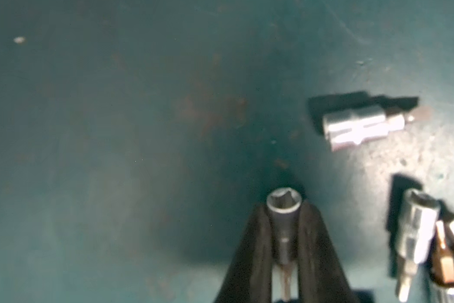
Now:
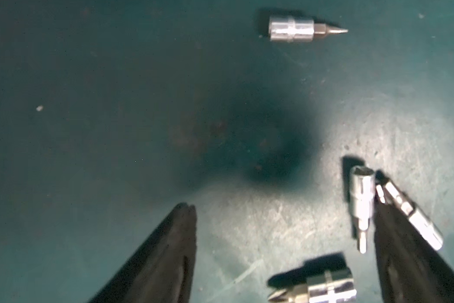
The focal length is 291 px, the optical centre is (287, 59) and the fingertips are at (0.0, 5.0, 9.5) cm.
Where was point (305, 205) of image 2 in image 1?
[336, 224]
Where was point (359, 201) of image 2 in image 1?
[410, 237]
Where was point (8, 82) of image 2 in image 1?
out of view
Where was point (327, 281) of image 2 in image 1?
out of view
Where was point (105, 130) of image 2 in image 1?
[95, 83]
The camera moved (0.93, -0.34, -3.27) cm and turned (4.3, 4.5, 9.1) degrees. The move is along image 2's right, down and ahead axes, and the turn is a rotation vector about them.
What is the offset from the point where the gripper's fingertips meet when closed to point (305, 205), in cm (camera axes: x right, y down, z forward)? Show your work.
In image 1: (336, 224)
Lens distortion: small
Without the rotation = (336, 224) rotated by (-4.3, -4.5, -9.1) degrees = (342, 243)
Disparity in y = 243 - 205 = 38 px
Pixels from centre = 243 - 59 = 184 px
Depth = (focal length * move down - pixels from centre * move ahead) / disparity = (291 * (-0.34) - 184 * (-3.27)) / 38 = (-98.94 - (-601.68)) / 38 = 502.74 / 38 = 13.2 cm
Right of the camera: about 0.8 cm
Down from the camera: about 6.2 cm
From the fingertips = (right, down, depth) - fingertips = (0.8, 6.2, 13.2) - (0.0, 5.0, 9.5) = (0.8, 1.2, 3.7) cm
Would closing now pinch that exact spot? no
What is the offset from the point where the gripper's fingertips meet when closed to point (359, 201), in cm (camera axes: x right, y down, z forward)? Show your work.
In image 1: (410, 237)
Lens distortion: small
Without the rotation = (410, 237) rotated by (-4.3, -4.5, -9.1) degrees = (417, 241)
Disparity in x = 417 - 359 = 58 px
Pixels from centre = 417 - 287 = 130 px
Depth = (focal length * move right - pixels from centre * move ahead) / disparity = (291 * 0.93 - 130 * (-3.27)) / 58 = (270.63 - (-425.1)) / 58 = 695.73 / 58 = 12.0 cm
Right of the camera: about 3.0 cm
Down from the camera: about 5.5 cm
From the fingertips = (right, down, depth) - fingertips = (3.0, 5.5, 12.0) - (0.0, 5.0, 9.5) = (3.0, 0.5, 2.5) cm
Would closing now pinch that exact spot? no
